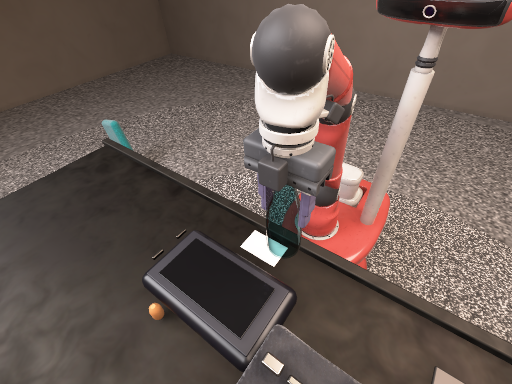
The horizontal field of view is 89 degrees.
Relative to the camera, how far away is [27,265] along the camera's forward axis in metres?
0.55

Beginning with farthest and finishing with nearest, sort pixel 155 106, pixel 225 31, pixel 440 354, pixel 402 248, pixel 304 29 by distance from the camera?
pixel 225 31, pixel 155 106, pixel 402 248, pixel 440 354, pixel 304 29

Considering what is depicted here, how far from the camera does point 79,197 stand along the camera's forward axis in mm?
695

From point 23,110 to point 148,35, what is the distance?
80.39 inches

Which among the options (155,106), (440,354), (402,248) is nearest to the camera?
(440,354)

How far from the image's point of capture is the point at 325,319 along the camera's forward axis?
44.1cm

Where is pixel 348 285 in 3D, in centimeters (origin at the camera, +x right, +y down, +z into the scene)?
(17.1, 17.3, 48.3)

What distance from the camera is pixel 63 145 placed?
2.36 m

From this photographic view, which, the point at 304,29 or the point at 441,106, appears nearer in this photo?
the point at 304,29

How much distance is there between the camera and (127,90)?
10.697 feet

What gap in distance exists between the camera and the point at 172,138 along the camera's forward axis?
7.759 feet

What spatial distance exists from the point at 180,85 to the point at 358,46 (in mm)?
2110

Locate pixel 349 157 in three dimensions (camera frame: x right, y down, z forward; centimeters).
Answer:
(73.0, -26.9, 203.7)

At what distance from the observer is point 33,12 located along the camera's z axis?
2.87 meters

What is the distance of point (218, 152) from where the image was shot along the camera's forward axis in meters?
2.17

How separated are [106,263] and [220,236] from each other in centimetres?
24.0

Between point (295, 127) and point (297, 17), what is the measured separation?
3.85 inches

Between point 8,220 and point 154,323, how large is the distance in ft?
1.65

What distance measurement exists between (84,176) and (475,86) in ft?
9.96

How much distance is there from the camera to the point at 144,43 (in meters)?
3.97

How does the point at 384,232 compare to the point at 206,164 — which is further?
the point at 206,164

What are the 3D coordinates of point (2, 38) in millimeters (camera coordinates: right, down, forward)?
(-2679, -1622, 2757)

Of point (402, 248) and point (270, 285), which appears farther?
point (402, 248)
